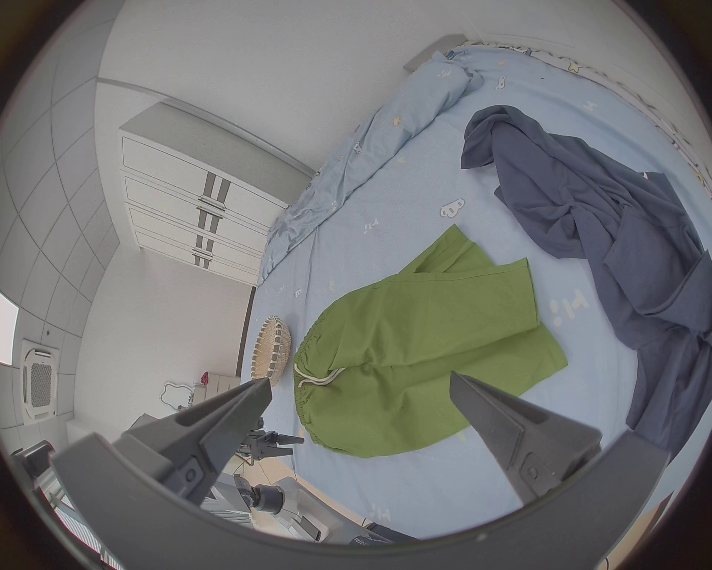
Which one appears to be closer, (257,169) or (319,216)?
(319,216)

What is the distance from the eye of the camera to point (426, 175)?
399 mm

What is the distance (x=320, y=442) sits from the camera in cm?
35.1

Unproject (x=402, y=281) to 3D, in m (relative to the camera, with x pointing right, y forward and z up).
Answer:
(0.085, 0.341, 0.008)

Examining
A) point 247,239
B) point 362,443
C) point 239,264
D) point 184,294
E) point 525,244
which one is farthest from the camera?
point 184,294

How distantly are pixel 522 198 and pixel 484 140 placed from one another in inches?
5.38

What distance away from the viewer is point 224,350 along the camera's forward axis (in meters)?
2.77

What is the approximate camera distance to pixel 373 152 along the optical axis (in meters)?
0.56

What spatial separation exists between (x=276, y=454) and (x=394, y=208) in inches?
25.96

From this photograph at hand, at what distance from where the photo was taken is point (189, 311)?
250.5 cm

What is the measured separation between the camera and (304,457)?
1.312 ft

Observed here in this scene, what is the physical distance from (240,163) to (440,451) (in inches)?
70.29

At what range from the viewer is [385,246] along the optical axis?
0.44 meters

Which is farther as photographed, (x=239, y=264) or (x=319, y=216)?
(x=239, y=264)

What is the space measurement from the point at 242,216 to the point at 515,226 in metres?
1.74

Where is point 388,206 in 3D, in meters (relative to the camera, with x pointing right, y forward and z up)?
(0.088, 0.473, 0.204)

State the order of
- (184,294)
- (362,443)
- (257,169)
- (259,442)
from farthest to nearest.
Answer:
(184,294) → (257,169) → (259,442) → (362,443)

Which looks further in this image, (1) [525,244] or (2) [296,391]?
(2) [296,391]

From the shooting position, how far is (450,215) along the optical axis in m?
0.32

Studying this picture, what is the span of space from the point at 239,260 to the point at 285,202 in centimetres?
104.3

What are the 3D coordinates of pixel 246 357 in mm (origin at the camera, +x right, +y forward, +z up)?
(-688, 1080, -459)

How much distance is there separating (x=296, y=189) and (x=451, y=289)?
5.131ft

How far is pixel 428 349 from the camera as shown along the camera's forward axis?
10.19 inches
